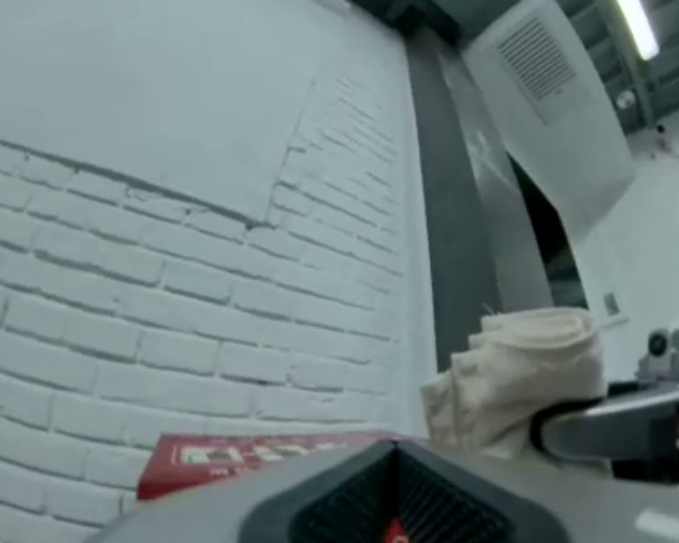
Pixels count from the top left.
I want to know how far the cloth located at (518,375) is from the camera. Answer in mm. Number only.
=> 99
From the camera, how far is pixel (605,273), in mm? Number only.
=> 1881
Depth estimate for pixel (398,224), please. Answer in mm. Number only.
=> 797
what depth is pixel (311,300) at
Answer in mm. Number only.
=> 559
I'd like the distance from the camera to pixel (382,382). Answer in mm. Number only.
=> 561
